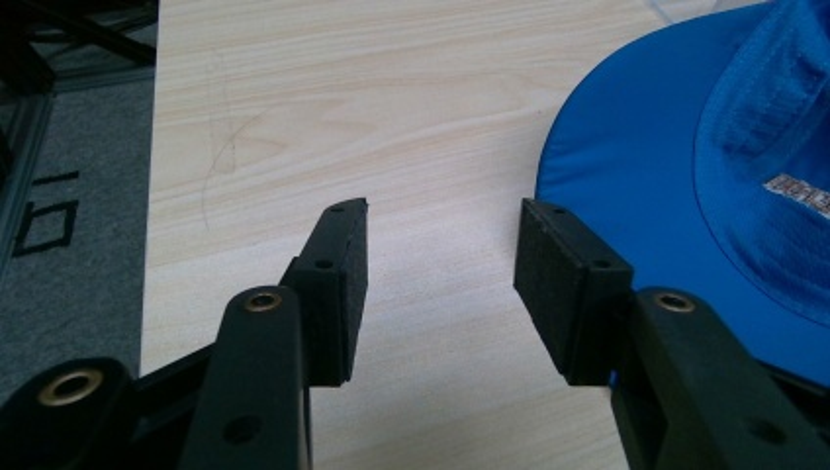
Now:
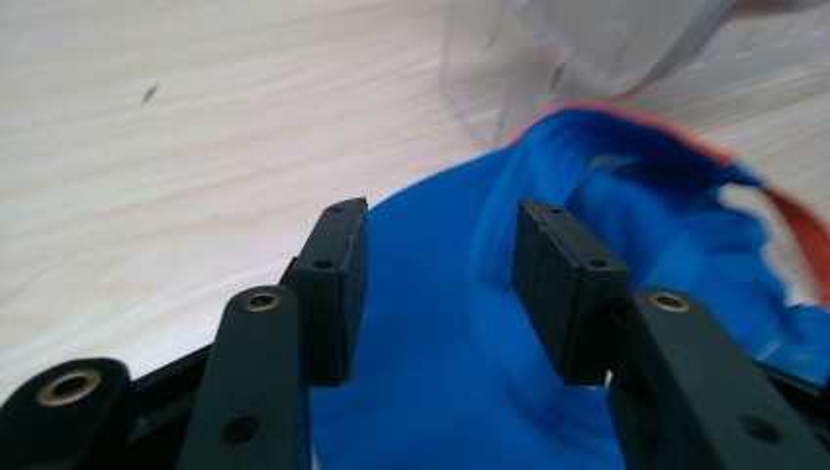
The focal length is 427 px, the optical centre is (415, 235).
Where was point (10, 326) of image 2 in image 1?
[256, 144]
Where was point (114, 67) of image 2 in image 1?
out of view
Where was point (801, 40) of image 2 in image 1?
out of view
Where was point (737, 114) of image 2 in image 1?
out of view
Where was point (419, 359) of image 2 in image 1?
[647, 203]
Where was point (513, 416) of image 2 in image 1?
[742, 267]
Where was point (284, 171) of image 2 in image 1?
[478, 42]
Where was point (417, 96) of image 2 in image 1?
out of view
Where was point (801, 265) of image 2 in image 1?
out of view
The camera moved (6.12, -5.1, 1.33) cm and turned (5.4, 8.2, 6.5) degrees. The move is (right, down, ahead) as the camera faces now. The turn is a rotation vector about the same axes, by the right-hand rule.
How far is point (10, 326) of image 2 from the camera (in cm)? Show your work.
Match in image 1: (256, 144)
Lens distortion: small
Corrected for the turn = (256, 144) rotated by (-5.4, -8.2, -6.5) degrees = (177, 204)
Disparity in x = 177 − 10 = 167 px
Pixels from centre = 177 − 415 = -238 px
Depth = (focal length × move right − pixels from centre × move ahead) ÷ disparity = (427 × 6.12 − (-238) × 1.33) ÷ 167 = (2613.24 − (-316.54)) ÷ 167 = 2929.78 ÷ 167 = 17.5 cm
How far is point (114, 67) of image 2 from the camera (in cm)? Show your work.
Match in image 1: out of view, so can't triangulate
Depth by eye ≈ 27.8 cm
